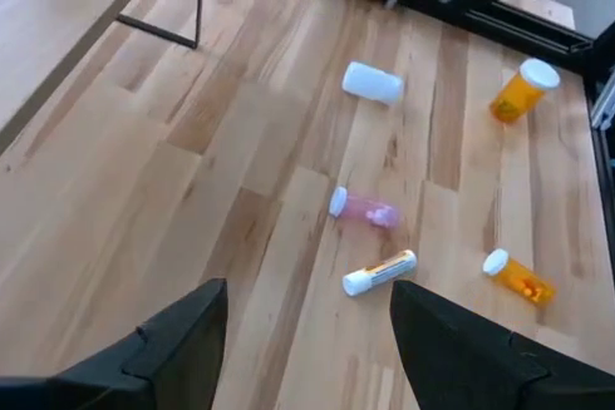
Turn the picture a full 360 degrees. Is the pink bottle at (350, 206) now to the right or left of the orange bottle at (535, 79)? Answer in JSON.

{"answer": "left"}

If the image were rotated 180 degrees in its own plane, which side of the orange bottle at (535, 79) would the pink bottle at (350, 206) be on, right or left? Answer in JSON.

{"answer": "right"}

